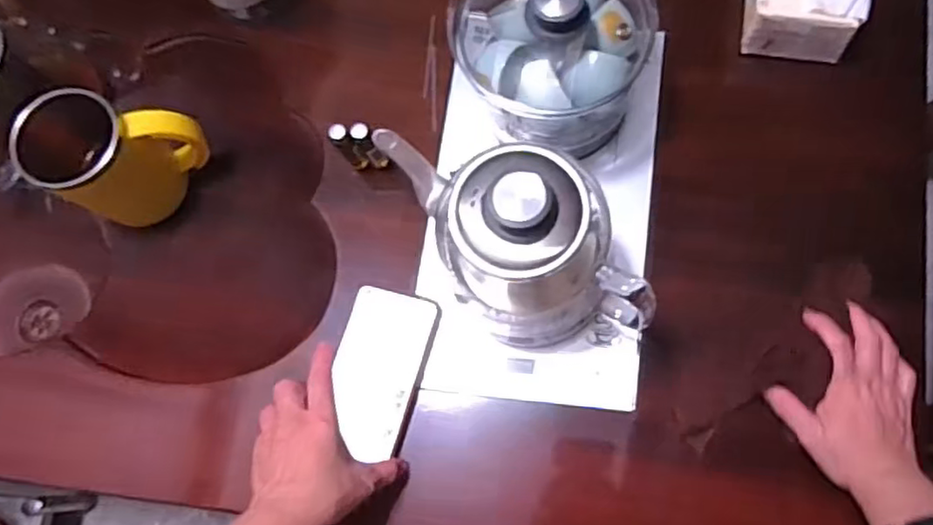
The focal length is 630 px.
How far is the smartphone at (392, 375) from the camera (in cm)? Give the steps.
Edge pixels: (406, 295), (356, 461)
Real span across the line of sight ≈ 14.9 cm
Apparent span = √((406 − 356)² + (461 − 295)²) = 173 px
Distance from the camera = focal length × real span / apparent span = 630 × 14.9 / 173 = 54.3 cm
